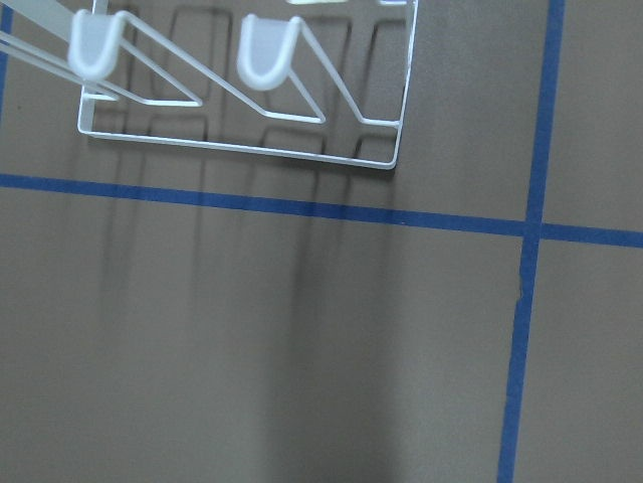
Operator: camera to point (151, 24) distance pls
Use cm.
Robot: 33.7 centimeters or so.
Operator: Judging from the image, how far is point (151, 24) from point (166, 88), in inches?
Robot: approx 1.9 inches
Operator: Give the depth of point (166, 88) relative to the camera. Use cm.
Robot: About 33.5 centimeters.
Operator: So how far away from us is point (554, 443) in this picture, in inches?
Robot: 11.5 inches from the camera.
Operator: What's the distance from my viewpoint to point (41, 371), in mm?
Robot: Approximately 350 millimeters.
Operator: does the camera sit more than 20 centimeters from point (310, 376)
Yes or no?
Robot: Yes
